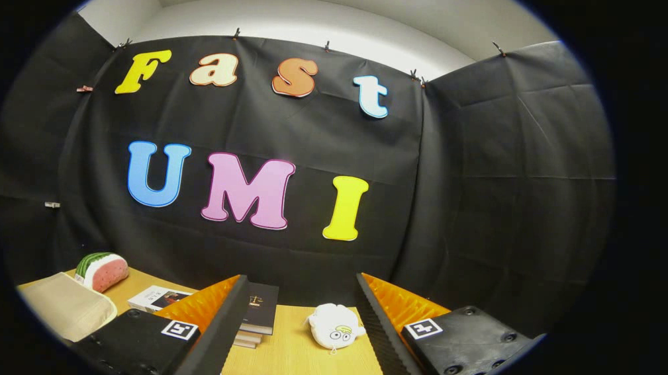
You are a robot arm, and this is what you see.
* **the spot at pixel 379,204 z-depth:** 38in
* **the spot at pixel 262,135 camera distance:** 32in
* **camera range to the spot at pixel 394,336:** 3in
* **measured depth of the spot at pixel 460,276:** 29in
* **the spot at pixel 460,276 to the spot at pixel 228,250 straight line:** 39in
